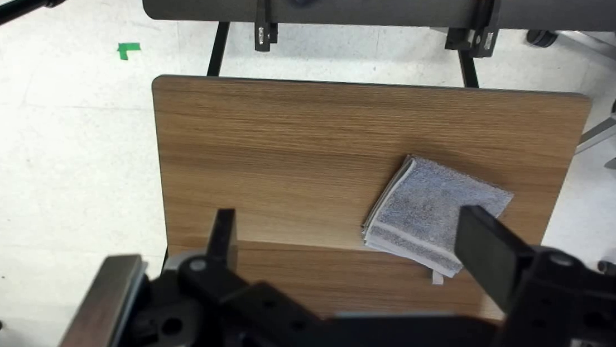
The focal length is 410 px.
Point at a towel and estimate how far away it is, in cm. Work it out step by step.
Pixel: (427, 204)
Edge pixels: (410, 259), (459, 172)
Size in pixels = √((459 − 410)² + (259 − 172)²) = 100 px
Actual size ≈ 17.0 cm
Depth = focal length × actual size ÷ size in pixels = 410 × 17.0 ÷ 100 = 69.7 cm
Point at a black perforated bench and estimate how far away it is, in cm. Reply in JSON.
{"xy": [396, 5], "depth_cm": 55.5}
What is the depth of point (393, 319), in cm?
9.6
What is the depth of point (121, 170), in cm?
155.2
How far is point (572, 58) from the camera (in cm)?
124.1
